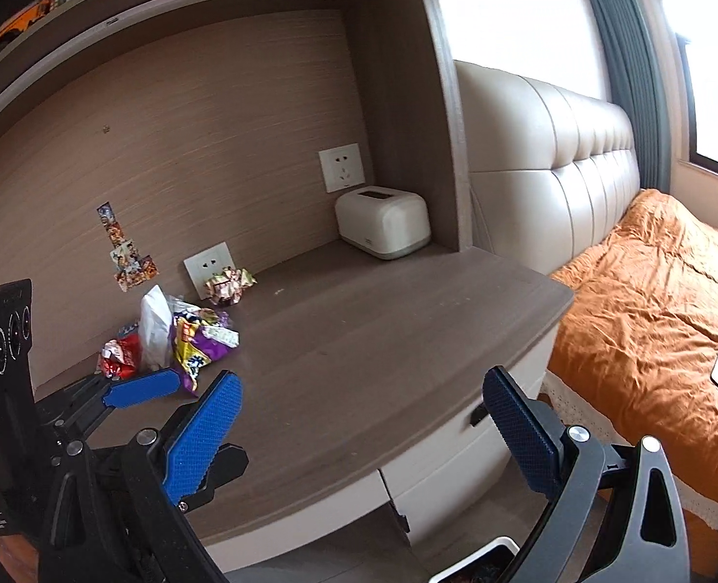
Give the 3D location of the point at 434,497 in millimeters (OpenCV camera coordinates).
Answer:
(125, 345, 405)

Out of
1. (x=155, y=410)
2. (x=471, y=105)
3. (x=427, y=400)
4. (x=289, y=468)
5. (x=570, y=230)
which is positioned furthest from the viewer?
(x=570, y=230)

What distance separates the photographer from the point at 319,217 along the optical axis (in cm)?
57.3

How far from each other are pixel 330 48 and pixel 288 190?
0.301m

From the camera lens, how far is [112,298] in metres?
0.414

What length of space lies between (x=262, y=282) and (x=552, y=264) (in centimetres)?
69.9

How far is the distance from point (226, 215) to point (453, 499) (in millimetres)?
716

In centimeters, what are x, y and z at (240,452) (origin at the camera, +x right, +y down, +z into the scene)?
(-5.1, 6.9, 10.9)

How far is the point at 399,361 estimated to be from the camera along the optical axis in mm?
300

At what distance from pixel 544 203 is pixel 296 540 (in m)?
0.801

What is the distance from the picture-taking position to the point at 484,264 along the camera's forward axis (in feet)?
1.398

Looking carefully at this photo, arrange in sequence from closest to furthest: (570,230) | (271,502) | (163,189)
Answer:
(271,502), (163,189), (570,230)

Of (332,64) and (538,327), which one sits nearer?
(538,327)

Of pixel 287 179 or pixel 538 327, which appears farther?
pixel 287 179

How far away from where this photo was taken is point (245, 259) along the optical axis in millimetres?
530

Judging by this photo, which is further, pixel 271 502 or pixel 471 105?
pixel 471 105

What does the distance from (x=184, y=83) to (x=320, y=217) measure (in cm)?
37.1

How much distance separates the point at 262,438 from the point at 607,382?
670 millimetres

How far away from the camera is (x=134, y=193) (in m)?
0.378

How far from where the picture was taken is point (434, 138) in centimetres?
40.5

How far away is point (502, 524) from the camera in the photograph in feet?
2.074

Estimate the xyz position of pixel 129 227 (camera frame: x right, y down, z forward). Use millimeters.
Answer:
(-392, -109, 393)

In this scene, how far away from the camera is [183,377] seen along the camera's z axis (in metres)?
0.292
